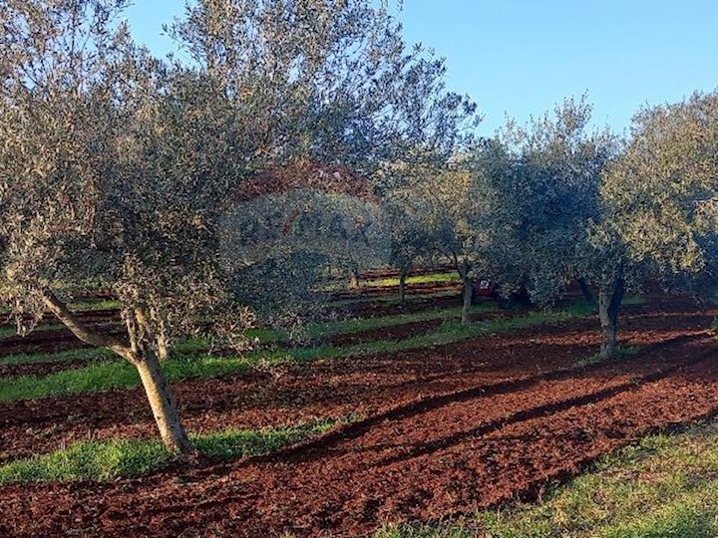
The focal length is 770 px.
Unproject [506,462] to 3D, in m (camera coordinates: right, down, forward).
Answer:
(2.29, 3.04, 12.21)

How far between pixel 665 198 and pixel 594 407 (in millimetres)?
9132

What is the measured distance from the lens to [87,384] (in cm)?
1933

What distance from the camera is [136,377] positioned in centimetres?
2014

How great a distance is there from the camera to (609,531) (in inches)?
359

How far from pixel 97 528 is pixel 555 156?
2000 cm

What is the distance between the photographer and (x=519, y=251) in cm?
2489

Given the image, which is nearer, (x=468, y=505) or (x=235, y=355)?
(x=468, y=505)

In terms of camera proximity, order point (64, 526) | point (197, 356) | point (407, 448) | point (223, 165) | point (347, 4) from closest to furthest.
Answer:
point (64, 526) < point (223, 165) < point (407, 448) < point (347, 4) < point (197, 356)

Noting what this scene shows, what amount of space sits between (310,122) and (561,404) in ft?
28.5

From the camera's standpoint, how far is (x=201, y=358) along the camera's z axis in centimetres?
2211

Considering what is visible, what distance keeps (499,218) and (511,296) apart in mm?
19439

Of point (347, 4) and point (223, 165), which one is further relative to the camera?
point (347, 4)

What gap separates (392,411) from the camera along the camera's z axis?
1643cm

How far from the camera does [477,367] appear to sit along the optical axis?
22.9 meters

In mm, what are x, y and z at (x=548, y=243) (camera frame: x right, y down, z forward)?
(5792, -779, 23955)

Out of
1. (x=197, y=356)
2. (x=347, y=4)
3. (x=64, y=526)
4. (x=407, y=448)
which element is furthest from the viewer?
(x=197, y=356)

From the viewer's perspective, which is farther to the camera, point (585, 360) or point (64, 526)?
point (585, 360)

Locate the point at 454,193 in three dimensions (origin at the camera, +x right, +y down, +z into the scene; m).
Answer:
(4.18, -3.33, 34.29)

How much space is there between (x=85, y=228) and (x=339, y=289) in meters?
8.43

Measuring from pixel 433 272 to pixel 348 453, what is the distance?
148 feet

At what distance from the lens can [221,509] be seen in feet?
32.0

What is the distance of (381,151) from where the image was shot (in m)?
19.6
